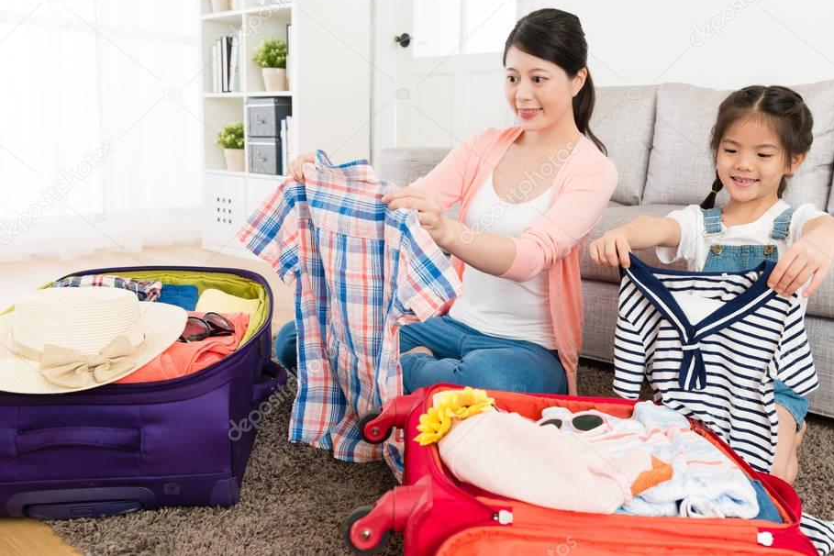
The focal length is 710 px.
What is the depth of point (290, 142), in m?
3.10
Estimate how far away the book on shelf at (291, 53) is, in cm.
306.8
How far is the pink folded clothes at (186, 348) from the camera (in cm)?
109.5
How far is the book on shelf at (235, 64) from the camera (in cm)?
327.5
